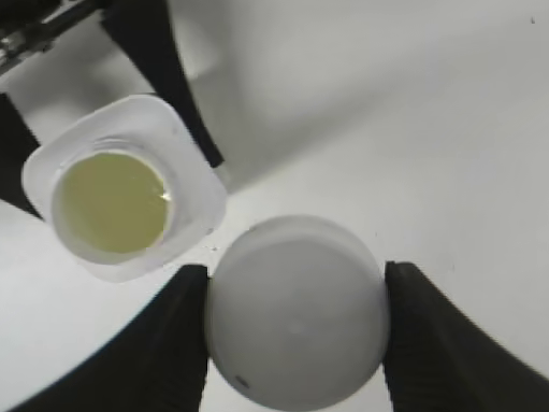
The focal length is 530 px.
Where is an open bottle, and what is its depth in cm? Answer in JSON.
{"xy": [123, 201], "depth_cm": 16.0}
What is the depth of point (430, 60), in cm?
27.5
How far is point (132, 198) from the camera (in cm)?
16.0
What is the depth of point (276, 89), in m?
0.275
